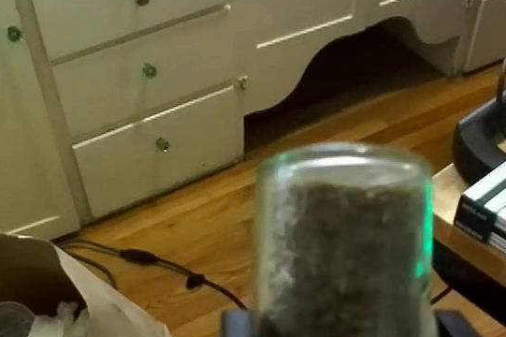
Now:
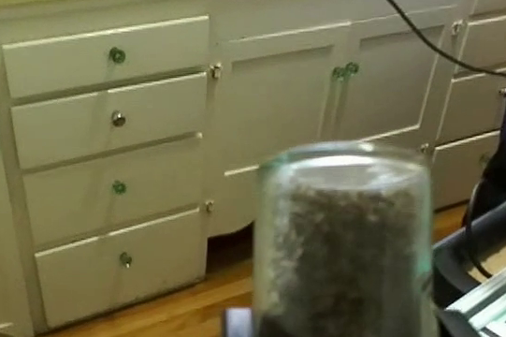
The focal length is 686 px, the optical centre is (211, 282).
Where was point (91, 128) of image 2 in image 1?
[115, 10]
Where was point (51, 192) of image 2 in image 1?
[82, 81]
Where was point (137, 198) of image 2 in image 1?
[168, 81]
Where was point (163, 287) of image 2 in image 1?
[202, 169]
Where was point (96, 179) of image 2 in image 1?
[126, 63]
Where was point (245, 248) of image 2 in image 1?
[283, 122]
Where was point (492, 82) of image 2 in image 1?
out of view
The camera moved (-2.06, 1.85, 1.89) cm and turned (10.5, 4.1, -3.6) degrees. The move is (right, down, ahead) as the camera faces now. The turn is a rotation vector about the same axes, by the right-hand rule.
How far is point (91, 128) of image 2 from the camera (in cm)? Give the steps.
In image 1: (115, 10)
Lens distortion: small
With the camera's turn undone = (115, 10) rotated by (-10.5, -4.1, 3.6) degrees = (84, 138)
Disparity in y = 138 − 128 = 10 px
Pixels from centre = 138 − 282 = -144 px
Depth = (focal length × move down − pixels from centre × move ahead) ÷ disparity = (686 × 1.85 − (-144) × 1.89) ÷ 10 = (1269.1 − (-272.16)) ÷ 10 = 1541.26 ÷ 10 = 154.1 cm
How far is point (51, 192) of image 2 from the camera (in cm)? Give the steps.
In image 1: (82, 81)
Lens distortion: small
With the camera's turn undone = (82, 81) rotated by (-10.5, -4.1, 3.6) degrees = (45, 201)
Disparity in y = 201 − 192 = 9 px, too small to triangulate
Estimated depth ≈ 157.1 cm
